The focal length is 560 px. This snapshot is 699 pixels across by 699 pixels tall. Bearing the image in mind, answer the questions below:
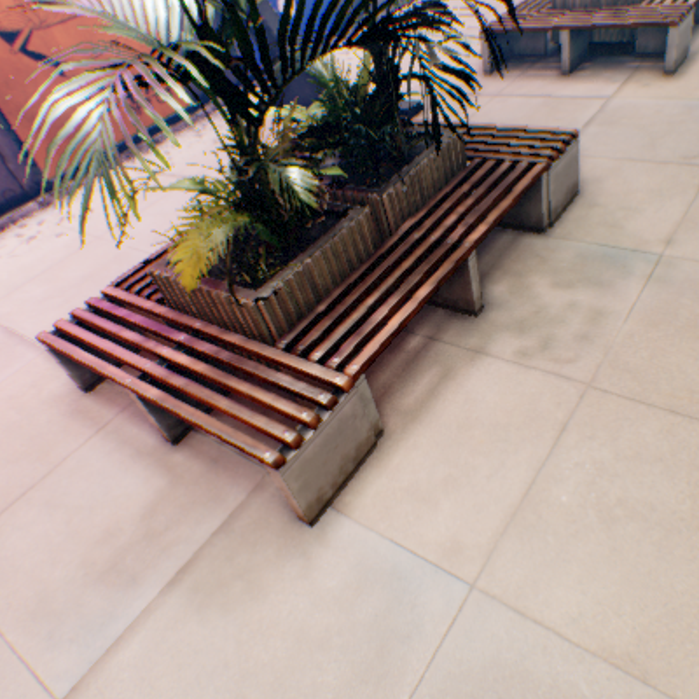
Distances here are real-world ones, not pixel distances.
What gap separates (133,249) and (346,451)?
446 cm

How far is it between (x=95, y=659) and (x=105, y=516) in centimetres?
92

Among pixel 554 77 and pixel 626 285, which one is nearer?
pixel 626 285

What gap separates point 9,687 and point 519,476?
2.89 m

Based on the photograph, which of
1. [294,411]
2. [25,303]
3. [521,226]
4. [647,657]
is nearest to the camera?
[647,657]

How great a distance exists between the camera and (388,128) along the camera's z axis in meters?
4.05

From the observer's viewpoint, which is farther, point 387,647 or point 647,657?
point 387,647

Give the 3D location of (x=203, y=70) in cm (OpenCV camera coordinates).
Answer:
(-73, -143, 296)

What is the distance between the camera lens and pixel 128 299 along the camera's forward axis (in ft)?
14.8

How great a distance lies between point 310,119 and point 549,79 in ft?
15.4

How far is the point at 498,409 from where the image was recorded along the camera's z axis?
3496 mm

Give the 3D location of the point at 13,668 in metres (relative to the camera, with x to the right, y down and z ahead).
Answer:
(-1.75, 1.68, 3.17)

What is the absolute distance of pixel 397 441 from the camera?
3545 mm

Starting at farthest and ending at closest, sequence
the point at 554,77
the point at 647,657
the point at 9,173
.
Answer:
the point at 9,173
the point at 554,77
the point at 647,657

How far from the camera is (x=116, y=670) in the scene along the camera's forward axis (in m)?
2.99

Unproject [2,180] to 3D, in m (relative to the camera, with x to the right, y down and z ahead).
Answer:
(-4.58, -2.26, 8.04)

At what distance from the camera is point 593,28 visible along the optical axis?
6714mm

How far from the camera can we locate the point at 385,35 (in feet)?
9.75

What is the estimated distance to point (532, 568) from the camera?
271cm

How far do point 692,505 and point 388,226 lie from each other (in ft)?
9.03

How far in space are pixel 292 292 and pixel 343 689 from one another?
7.32 ft

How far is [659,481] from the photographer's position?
2.84 meters

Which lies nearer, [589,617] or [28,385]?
[589,617]
